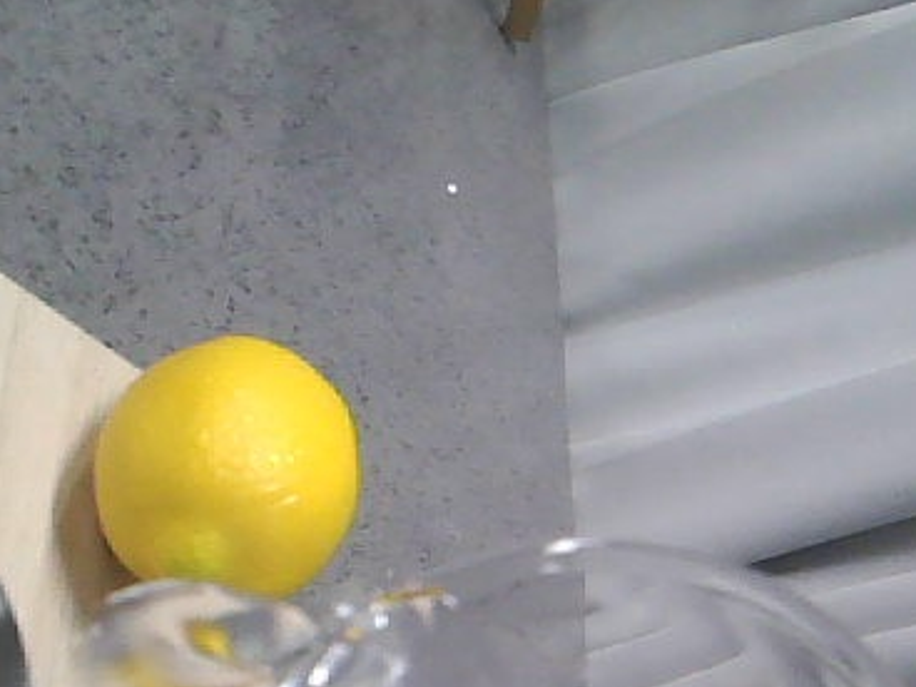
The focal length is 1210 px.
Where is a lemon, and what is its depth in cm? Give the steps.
Pixel: (230, 449)
Edges: (98, 444), (360, 479)
Size in pixels = √((360 − 98)² + (479 − 444)²) = 264 px
Real size ≈ 6.5 cm
Distance from the camera = focal length × real size / size in pixels = 1210 × 6.5 / 264 = 29.8 cm
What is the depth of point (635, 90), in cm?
80.3
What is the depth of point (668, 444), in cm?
70.2
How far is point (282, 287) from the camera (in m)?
0.472
